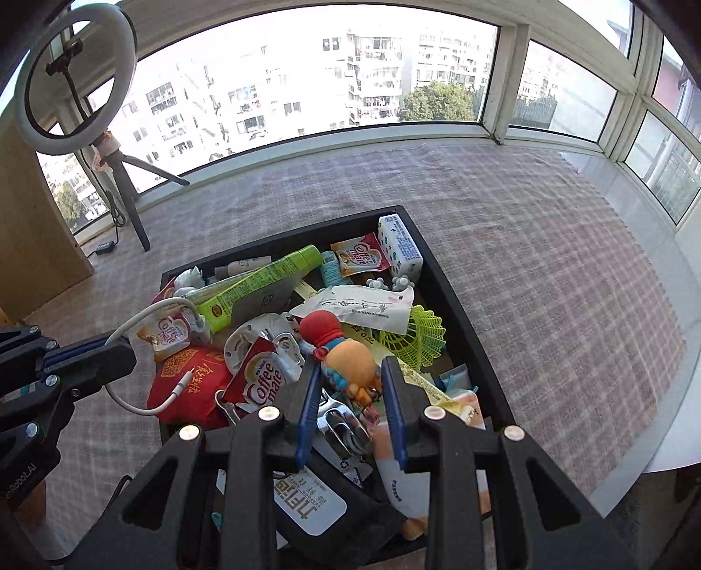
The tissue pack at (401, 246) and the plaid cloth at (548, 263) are 24.9 centimeters apart.
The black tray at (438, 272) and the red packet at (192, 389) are 25.4 centimeters apart.
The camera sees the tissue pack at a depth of 27.4 centimeters.
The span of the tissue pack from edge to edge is 3.5 centimeters.
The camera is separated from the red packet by 18.4 centimeters.
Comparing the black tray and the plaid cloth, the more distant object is the plaid cloth.
